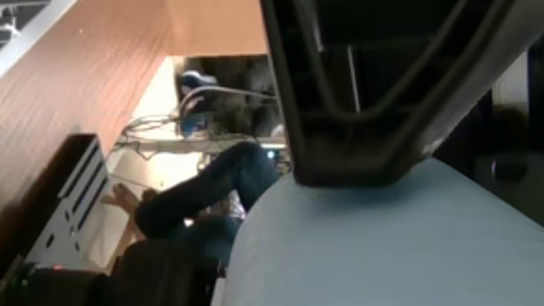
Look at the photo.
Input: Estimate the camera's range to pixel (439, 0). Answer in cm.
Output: The camera is 12.9 cm from pixel (439, 0).
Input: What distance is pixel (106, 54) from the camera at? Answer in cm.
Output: 65.5 cm, roughly.
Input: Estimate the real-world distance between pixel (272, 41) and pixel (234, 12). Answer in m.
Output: ~0.783 m
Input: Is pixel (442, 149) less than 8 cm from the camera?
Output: No.
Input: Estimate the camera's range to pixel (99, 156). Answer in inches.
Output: Somewhere near 22.8 in.
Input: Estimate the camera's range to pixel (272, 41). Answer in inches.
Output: 4.6 in, roughly.
